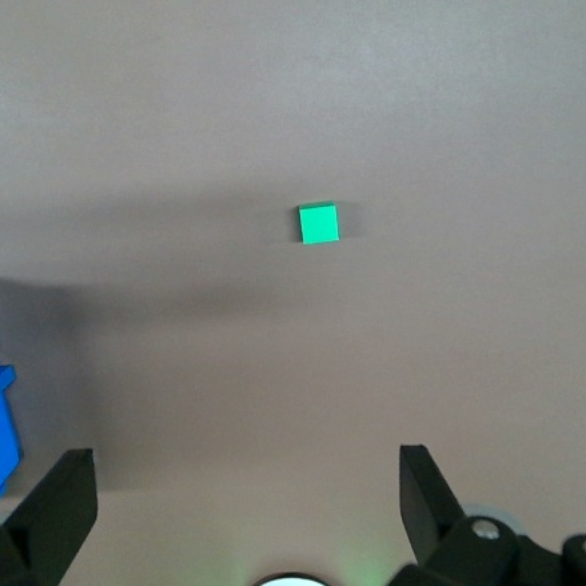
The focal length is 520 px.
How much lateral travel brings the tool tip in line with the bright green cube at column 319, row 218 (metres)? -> Around 0.051 metres to the right.
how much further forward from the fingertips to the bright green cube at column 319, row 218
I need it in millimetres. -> About 353 millimetres.
